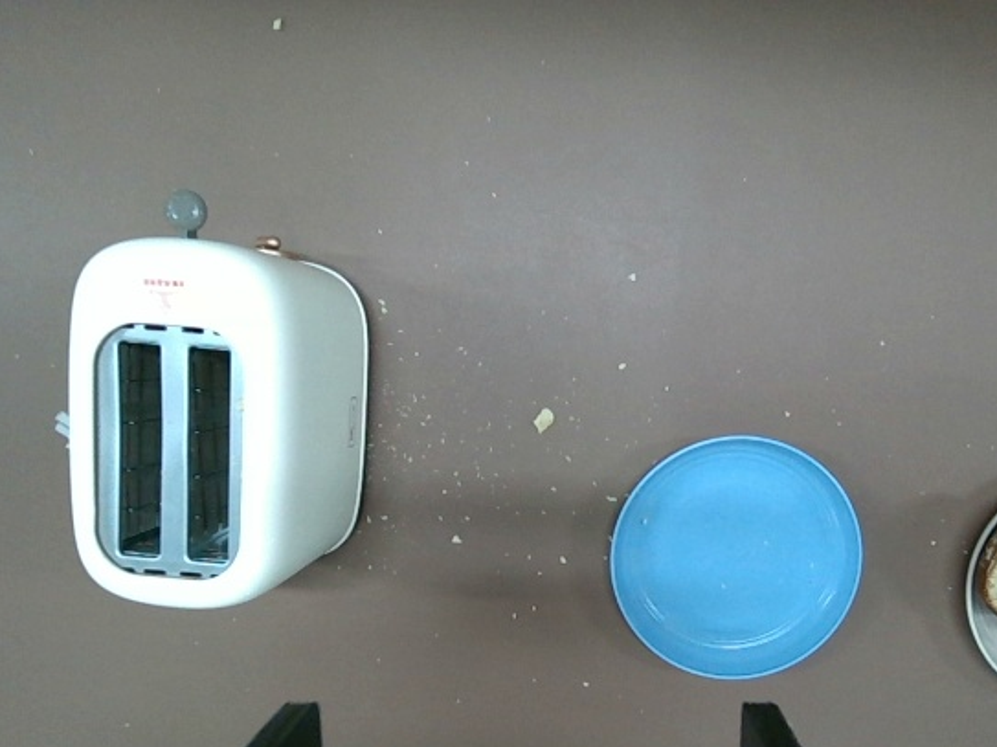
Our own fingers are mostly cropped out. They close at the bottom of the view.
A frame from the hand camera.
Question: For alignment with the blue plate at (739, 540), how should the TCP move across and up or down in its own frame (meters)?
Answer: 0.139 meters to the right; 0.048 meters down

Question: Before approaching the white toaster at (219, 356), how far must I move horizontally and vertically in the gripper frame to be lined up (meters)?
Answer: 0.207 meters to the left; 0.094 meters up

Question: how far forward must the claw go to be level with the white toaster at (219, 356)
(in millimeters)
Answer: 273 millimeters

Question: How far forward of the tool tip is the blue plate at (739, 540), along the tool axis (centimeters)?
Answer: 41.0 centimeters

